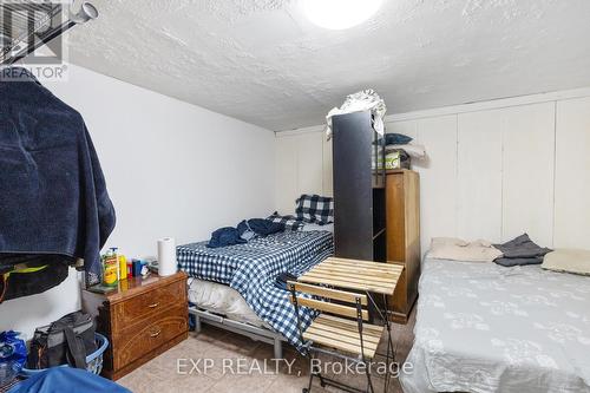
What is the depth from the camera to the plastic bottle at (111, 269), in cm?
206.6
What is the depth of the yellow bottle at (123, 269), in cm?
220.7
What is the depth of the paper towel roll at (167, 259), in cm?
229.7
